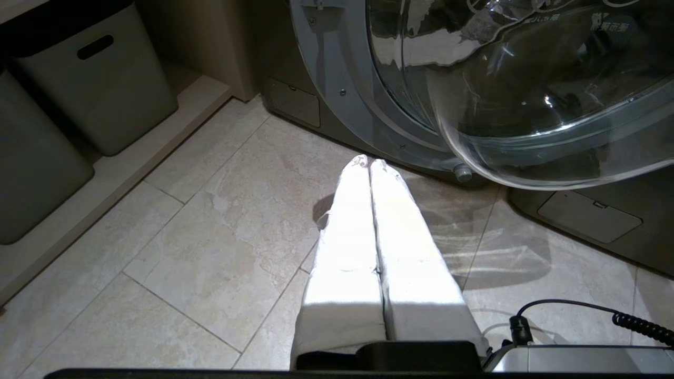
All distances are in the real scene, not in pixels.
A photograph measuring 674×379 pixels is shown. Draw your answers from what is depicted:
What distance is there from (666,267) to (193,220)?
42.03 inches

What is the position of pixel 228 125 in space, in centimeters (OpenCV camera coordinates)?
(-31.0, -18.8, 99.8)

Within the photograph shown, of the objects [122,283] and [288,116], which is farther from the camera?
[288,116]

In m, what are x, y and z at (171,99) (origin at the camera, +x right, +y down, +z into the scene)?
(-0.447, -0.249, 0.939)

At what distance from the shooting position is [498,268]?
773 millimetres

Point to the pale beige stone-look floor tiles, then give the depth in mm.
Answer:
(221, 231), 819 mm

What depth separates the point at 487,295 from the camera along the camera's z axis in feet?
2.426

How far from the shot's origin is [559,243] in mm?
806

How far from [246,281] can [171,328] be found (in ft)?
0.558

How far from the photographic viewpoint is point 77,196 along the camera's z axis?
0.822 metres

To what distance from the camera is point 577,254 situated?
792 millimetres

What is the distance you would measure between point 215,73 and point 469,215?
0.815 metres

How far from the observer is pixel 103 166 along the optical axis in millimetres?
865

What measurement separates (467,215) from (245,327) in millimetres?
573

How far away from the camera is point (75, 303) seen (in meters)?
0.729

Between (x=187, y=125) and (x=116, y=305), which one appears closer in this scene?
(x=116, y=305)

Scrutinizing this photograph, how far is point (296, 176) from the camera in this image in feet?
2.963
